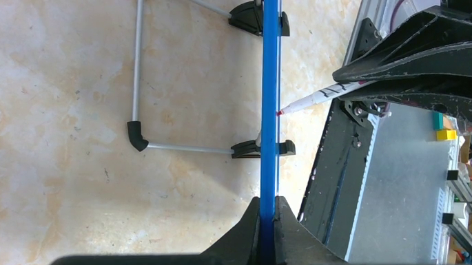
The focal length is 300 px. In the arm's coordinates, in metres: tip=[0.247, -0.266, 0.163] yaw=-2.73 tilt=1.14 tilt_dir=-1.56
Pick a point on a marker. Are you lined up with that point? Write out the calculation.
Marker: pixel (331, 92)
Going straight down, the gripper lands at: (156, 202)
Offset right in the picture ≈ 0.089 m
Offset up in the picture ≈ 0.088 m
Picture right, in the arm's axes = (cos(yaw), sin(yaw)) = (cos(-2.73), sin(-2.73)) = (-0.916, -0.400)
Picture up, in the arm's axes = (-sin(yaw), cos(yaw)) = (0.400, -0.916)
Move = offset right · picture right + offset up · picture up = 0.089 · (-0.916, -0.400) + 0.088 · (0.400, -0.916) = (-0.046, -0.116) m
Target = tip + move = (0.247, -0.266) + (-0.046, -0.116) = (0.201, -0.382) m
Length of the move = √((-0.046)² + (-0.116)²) = 0.125 m
Lined up (within 0.02 m)? 0.125 ≥ 0.02, so no
